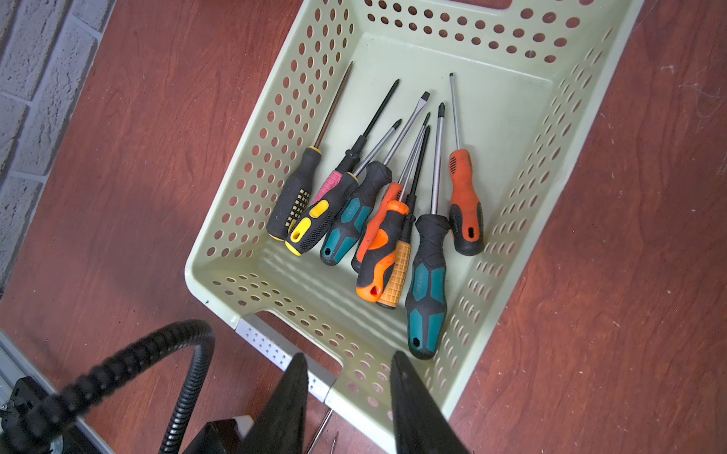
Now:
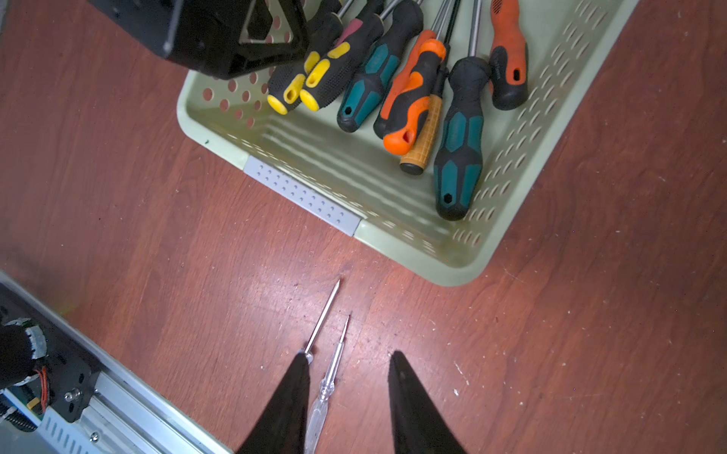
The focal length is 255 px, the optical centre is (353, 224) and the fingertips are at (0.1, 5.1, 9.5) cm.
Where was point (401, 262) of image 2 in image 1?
[364, 431]
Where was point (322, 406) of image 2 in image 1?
out of view
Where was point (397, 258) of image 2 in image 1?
[361, 428]
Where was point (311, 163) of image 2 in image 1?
[300, 285]
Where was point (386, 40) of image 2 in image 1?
[359, 194]
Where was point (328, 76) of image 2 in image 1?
[309, 233]
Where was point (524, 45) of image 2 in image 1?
[476, 205]
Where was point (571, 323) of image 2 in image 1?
out of view
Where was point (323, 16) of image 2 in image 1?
[304, 171]
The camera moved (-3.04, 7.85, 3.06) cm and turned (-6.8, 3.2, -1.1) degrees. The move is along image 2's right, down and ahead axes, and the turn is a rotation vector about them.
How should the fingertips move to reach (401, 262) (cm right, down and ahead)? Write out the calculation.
In image 1: (364, 431)
Lens distortion: small, but non-square pixels can throw off triangulation
Depth ~ 13.2 cm
Right of the camera ~ 2.5 cm
Down from the camera ~ 1.8 cm
Offset = (right, down, depth) - fingertips = (2.5, 1.8, 13.2) - (0.1, 5.1, 9.5) = (2.4, -3.3, 3.7) cm
Between the fingers? no
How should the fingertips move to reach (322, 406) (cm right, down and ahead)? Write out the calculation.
In image 1: out of view, so can't triangulate
Depth ~ 22.6 cm
Right of the camera ~ -2.7 cm
Down from the camera ~ 15.1 cm
Offset = (right, down, depth) - fingertips = (-2.7, 15.1, 22.6) - (0.1, 5.1, 9.5) = (-2.8, 10.0, 13.1) cm
Between the fingers? no
